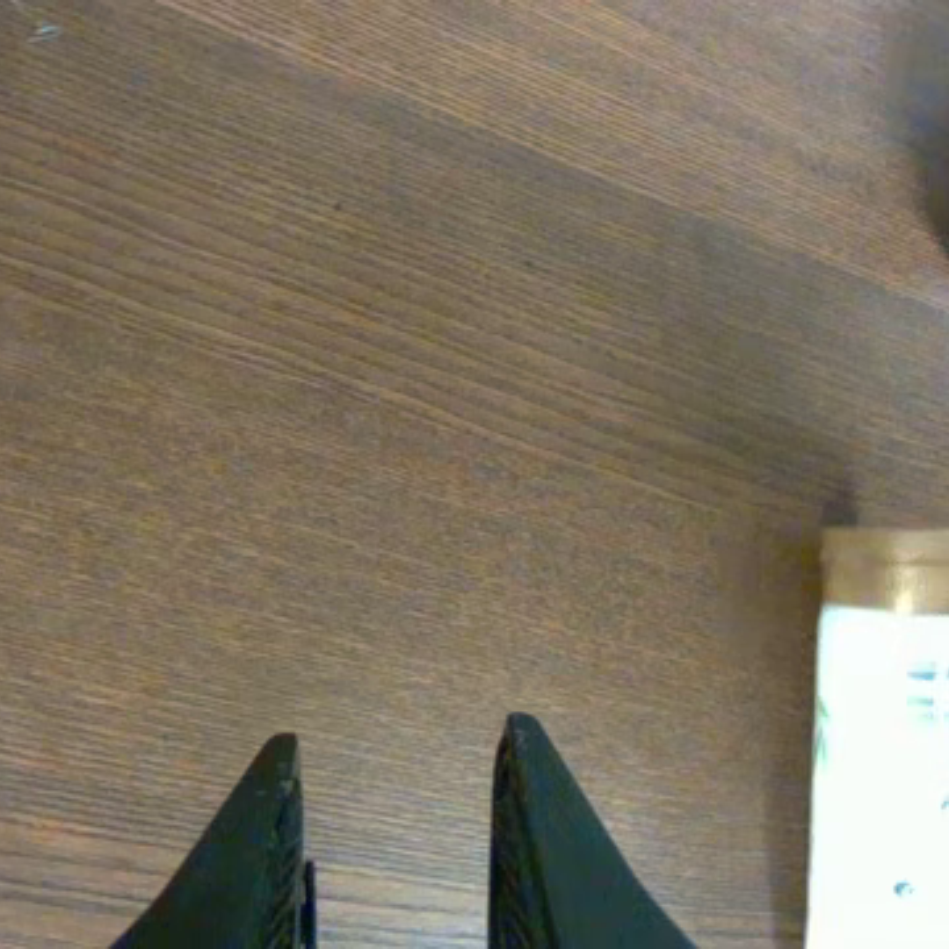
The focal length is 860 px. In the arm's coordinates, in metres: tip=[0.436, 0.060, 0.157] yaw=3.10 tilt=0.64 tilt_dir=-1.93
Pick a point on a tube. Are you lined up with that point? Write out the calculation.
Tube: at (910, 834)
Where the gripper would land if it went straight down: (249, 668)
Offset right in the image: about 0.207 m
Offset up in the image: about -0.050 m
Image right, in the arm's axes = (cos(yaw), sin(yaw)) = (cos(3.10), sin(3.10)) = (-0.999, 0.042)
Image up, in the arm's axes = (-sin(yaw), cos(yaw)) = (-0.042, -0.999)
Move = offset right * image right + offset up * image up = 0.207 * (-0.999, 0.042) + (-0.050) * (-0.042, -0.999) = (-0.205, 0.059) m
Goal = tip + move = (0.436, 0.060) + (-0.205, 0.059) = (0.231, 0.119) m
Distance to move = sqrt((-0.205)^2 + 0.059^2) = 0.213 m
Lined up (within 0.02 m)? 0.213 >= 0.02, so no
